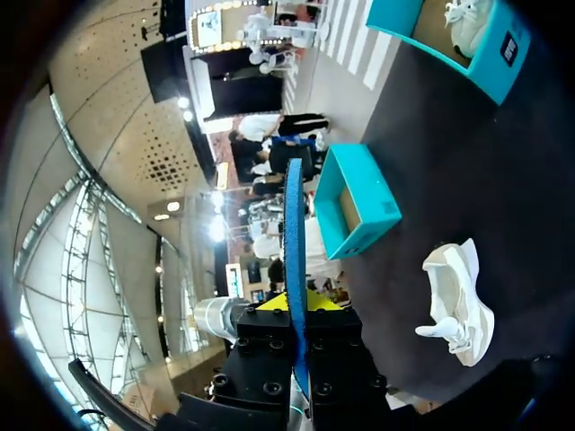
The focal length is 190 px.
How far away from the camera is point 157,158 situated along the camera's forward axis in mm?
4858

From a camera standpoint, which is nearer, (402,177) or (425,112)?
(425,112)

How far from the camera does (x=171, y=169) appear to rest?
5.193 m

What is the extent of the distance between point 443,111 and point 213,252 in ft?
23.115

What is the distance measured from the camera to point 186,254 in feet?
19.180

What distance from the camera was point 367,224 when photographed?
475 mm

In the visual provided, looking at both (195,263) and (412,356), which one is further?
(195,263)

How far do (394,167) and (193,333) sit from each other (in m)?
7.251

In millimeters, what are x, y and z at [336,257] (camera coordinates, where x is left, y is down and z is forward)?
(-147, 148, 755)

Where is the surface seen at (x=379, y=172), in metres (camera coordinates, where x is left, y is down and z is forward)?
(-0.255, -0.155, 0.560)

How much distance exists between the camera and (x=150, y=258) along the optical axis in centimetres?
462.3

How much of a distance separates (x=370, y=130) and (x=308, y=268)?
95.1 centimetres

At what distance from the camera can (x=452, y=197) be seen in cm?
30.9

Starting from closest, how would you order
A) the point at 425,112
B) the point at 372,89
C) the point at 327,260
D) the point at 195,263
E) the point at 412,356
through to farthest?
the point at 425,112, the point at 412,356, the point at 327,260, the point at 372,89, the point at 195,263

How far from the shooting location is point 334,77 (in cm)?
213.3

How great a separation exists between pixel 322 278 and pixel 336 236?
5.167ft

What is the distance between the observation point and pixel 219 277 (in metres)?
6.343

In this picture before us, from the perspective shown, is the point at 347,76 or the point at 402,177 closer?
the point at 402,177

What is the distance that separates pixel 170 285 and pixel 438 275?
22.725 ft

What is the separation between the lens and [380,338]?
2.086ft

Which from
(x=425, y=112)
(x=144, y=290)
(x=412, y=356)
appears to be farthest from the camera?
(x=144, y=290)

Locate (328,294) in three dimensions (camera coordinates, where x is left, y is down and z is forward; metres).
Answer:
(-0.456, 1.189, 2.897)

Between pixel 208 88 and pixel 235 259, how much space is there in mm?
6179
